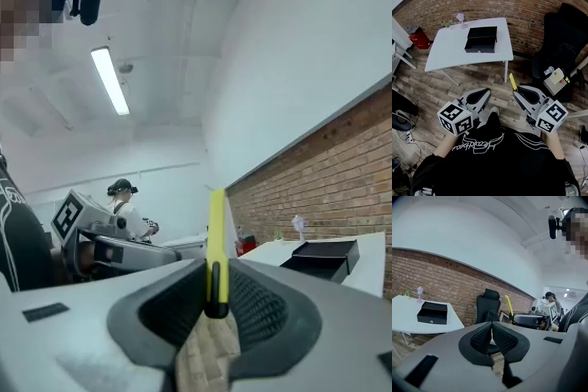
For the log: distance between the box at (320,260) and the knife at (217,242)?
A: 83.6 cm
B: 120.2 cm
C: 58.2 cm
C

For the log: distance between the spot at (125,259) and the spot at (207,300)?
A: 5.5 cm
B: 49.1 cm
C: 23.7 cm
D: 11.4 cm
D

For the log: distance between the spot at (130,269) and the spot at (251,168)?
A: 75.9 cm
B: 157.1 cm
B

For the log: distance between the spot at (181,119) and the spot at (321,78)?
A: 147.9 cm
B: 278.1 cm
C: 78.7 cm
B

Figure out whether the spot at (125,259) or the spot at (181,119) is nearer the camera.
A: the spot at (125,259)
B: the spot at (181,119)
A

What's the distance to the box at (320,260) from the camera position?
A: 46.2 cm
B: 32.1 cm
A

